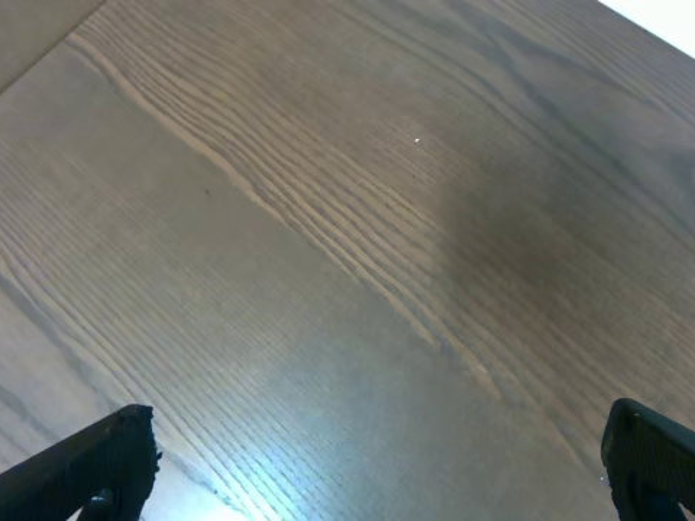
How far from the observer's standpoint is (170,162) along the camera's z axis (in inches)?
16.30

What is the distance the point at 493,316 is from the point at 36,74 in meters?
0.46

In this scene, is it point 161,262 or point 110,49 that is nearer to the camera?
point 161,262

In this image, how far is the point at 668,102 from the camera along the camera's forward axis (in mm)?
403

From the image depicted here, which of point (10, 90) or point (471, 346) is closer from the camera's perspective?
point (471, 346)

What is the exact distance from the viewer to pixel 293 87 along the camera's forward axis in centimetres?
42.7

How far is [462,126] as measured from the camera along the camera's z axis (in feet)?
1.34

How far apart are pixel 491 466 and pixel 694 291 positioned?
215 millimetres

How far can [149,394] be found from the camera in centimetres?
36.6

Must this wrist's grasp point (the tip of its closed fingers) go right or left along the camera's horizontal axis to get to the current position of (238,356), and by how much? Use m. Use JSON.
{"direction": "left", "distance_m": 0.088}

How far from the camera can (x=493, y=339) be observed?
0.36 m

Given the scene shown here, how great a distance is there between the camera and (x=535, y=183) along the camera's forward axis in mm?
391

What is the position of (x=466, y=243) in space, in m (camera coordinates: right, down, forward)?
(0.098, -0.014, 0.382)

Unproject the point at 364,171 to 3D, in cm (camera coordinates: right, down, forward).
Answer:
(1.5, -7.6, 40.3)

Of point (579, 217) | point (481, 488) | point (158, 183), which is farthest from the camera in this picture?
point (158, 183)

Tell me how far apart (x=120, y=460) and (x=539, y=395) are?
1.082 ft

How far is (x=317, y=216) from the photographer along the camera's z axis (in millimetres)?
395

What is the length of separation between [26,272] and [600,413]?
18.45 inches

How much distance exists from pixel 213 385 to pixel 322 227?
150 mm

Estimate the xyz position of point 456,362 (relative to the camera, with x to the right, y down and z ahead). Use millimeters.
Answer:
(85, 79, 359)

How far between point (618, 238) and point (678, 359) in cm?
10.4

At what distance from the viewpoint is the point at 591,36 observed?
424 mm

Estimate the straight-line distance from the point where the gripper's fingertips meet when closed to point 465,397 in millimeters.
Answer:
280

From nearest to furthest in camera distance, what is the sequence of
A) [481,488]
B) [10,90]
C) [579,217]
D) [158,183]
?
[481,488] < [579,217] < [158,183] < [10,90]

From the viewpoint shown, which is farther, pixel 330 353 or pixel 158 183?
pixel 158 183

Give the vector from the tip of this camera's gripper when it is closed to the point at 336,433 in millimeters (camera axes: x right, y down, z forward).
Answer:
(-11, 95, 256)

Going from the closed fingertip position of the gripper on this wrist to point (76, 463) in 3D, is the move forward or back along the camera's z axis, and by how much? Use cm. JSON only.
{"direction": "back", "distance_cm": 2.2}
